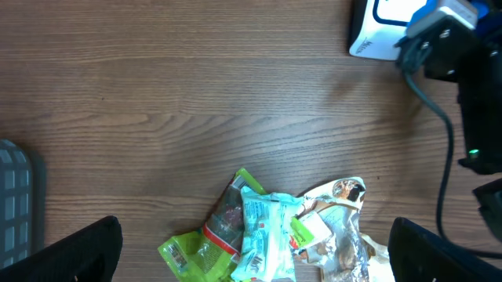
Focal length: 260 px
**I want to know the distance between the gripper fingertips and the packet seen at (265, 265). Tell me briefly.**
About 25.3 centimeters straight-line.

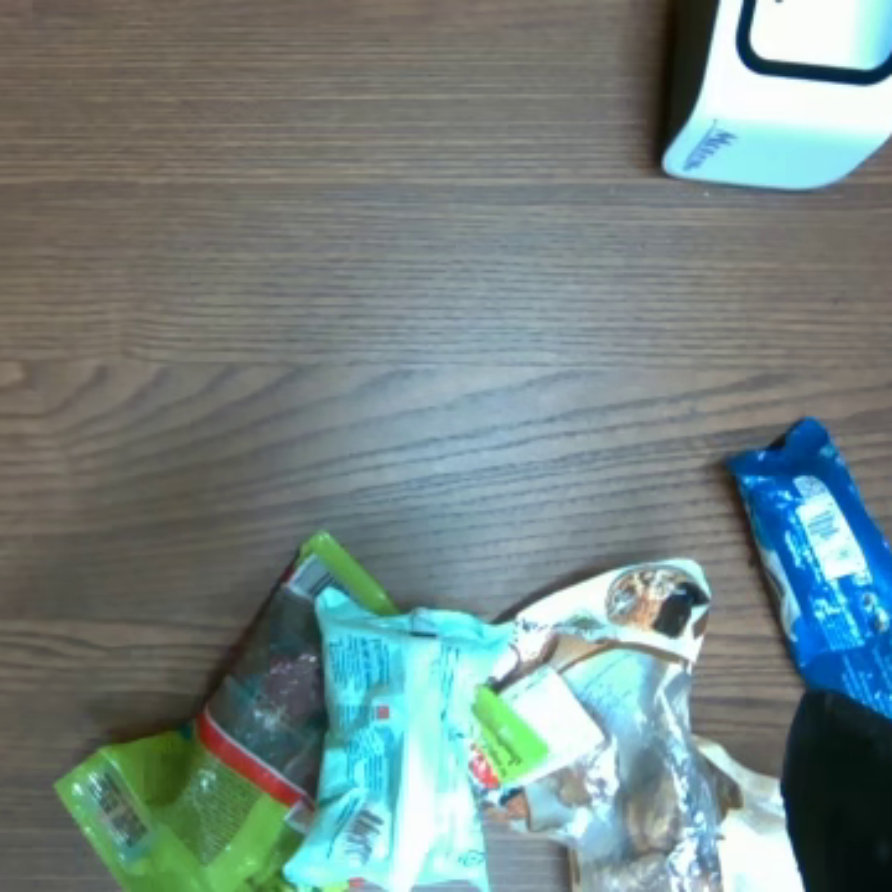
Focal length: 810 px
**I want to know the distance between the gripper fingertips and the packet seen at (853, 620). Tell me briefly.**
About 35.1 centimeters straight-line.

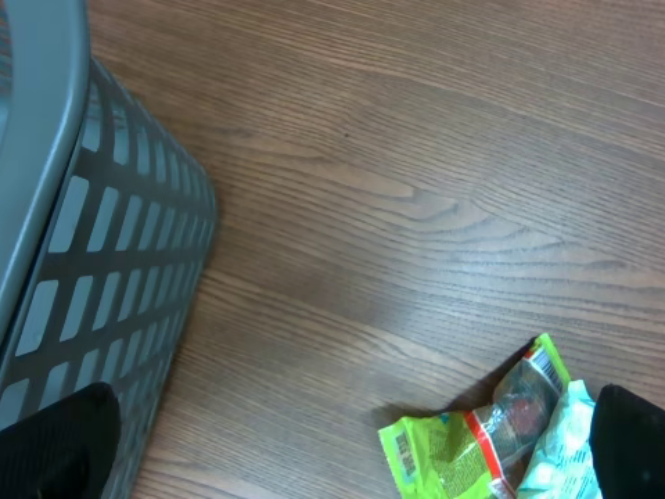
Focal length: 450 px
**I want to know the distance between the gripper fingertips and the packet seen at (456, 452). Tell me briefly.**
About 27.6 centimeters straight-line.

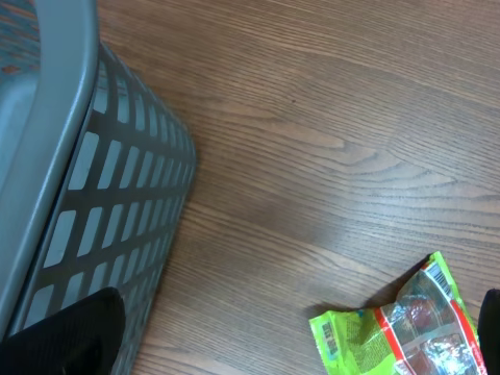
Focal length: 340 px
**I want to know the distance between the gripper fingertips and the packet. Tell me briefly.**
About 29.1 centimeters straight-line.

